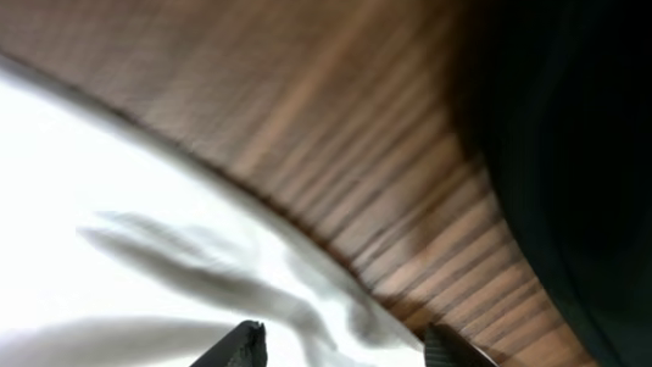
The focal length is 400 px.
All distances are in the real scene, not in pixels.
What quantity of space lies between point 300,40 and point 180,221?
0.054 meters

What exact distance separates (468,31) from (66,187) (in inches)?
3.85

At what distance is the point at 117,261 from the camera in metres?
0.107

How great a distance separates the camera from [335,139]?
8.9 cm

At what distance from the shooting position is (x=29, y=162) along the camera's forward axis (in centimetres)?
9.5

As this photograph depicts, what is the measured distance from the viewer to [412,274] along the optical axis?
0.109 meters

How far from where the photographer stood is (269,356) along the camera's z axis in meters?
0.122

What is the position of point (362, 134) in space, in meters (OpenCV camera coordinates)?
(0.008, -0.011, 0.089)

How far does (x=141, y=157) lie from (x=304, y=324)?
0.209ft

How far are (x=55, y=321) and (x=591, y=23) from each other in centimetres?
15.4

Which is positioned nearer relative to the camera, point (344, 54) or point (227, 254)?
point (344, 54)

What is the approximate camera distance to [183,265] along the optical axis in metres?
0.109

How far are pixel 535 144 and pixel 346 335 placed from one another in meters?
0.075

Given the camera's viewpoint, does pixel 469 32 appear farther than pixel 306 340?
No

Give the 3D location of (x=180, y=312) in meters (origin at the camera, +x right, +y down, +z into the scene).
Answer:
(-0.042, 0.038, 0.115)

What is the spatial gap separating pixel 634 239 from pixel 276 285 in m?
0.092

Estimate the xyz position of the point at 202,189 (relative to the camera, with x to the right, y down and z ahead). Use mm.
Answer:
(-30, 2, 97)

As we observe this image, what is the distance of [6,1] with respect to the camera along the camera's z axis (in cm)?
7.8

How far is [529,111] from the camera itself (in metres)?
0.077

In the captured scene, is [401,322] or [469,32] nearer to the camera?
[469,32]

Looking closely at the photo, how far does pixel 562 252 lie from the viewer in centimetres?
9.6
